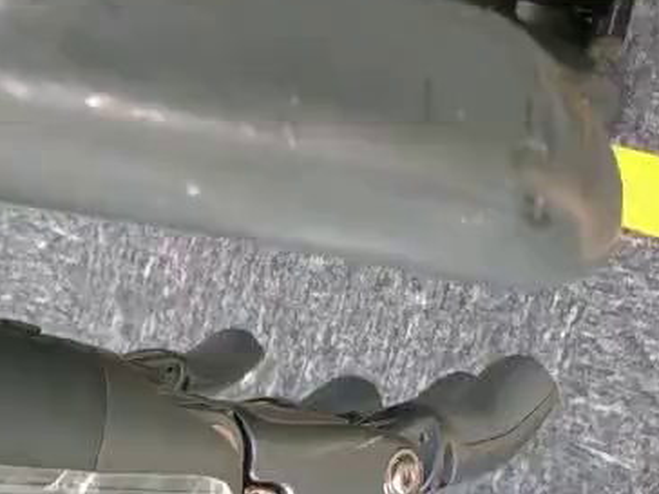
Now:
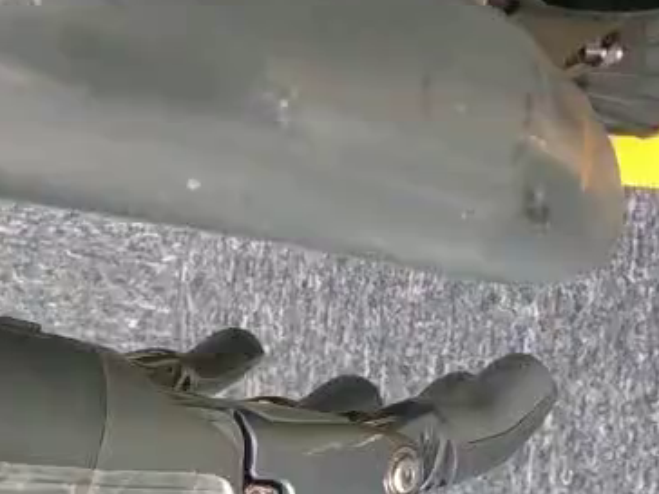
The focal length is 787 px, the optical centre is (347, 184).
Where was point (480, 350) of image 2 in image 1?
[366, 327]
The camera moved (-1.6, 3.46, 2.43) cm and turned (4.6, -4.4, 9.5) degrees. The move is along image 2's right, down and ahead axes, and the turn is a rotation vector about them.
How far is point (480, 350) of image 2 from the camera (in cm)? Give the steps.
In image 1: (366, 327)
Lens distortion: small
Corrected for the turn = (366, 327) rotated by (-4.6, 4.4, -9.5) degrees = (457, 384)
Disparity in y = 384 − 350 = 34 px
Pixels from centre = 384 − 184 = 200 px
Depth = (focal length × move down − pixels from centre × move ahead) / disparity = (787 × 3.46 − 200 × 2.43) / 34 = (2723.02 − 486) / 34 = 2237.02 / 34 = 65.8 cm
